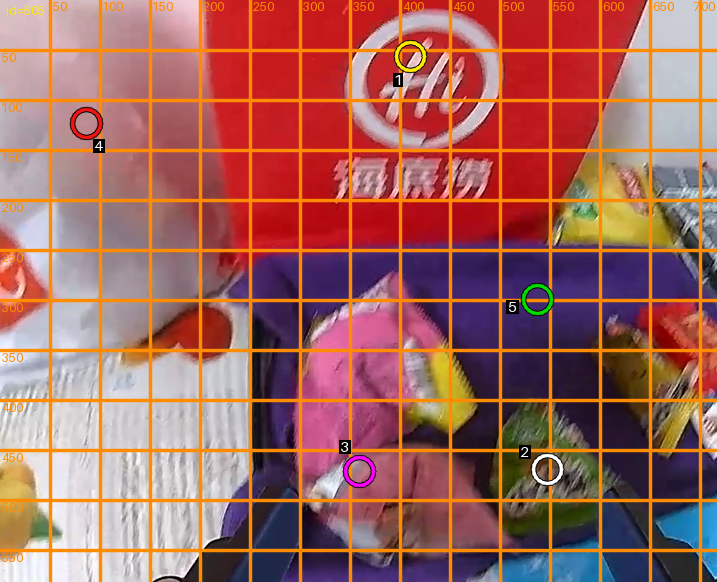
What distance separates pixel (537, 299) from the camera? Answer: 335 millimetres
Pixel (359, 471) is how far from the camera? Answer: 193 millimetres
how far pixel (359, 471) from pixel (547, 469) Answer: 92 millimetres
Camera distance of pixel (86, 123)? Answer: 217 millimetres
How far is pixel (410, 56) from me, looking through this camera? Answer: 233 millimetres
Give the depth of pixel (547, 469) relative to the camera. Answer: 207 millimetres
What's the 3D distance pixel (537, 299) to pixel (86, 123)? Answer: 315 millimetres
